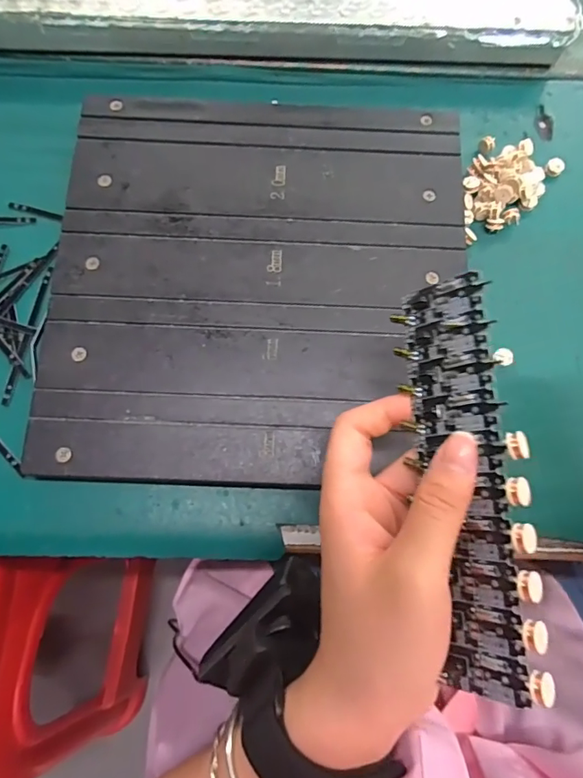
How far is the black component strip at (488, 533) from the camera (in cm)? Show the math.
Endpoints: (447, 279), (508, 704)
True size ≈ 16.4 cm
Apparent size = sqrt((508 - 447)^2 + (704 - 279)^2) = 429 px
Focal length ≈ 480 px
Distance = focal length * true size / apparent size = 480 * 16.4 / 429 = 18.3 cm
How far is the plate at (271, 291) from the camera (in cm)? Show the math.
Endpoints: (54, 264), (465, 264)
True size ≈ 22.7 cm
Apparent size = 465 - 54 = 411 px
Distance = focal length * true size / apparent size = 480 * 22.7 / 411 = 26.5 cm
